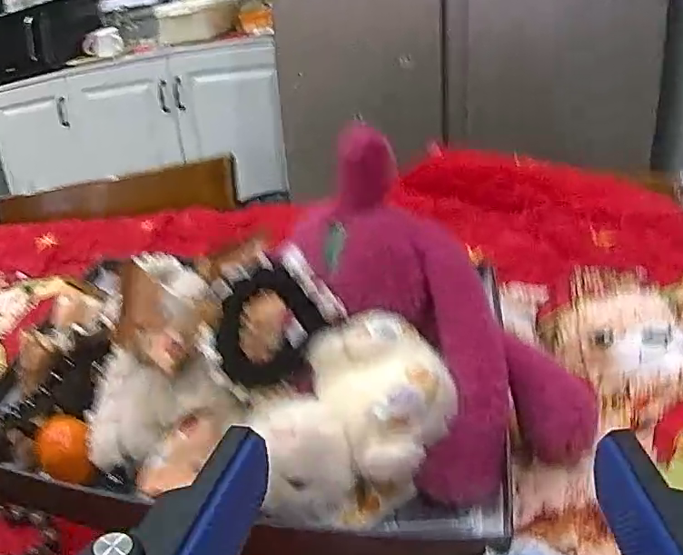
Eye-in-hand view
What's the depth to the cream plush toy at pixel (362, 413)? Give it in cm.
22.5 cm
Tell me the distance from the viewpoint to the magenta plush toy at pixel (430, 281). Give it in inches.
10.6 in
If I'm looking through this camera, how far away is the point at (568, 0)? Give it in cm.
102.6 cm
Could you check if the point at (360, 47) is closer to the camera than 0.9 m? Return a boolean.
false
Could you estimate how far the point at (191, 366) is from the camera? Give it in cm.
25.8 cm
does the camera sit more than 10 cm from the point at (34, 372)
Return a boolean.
true
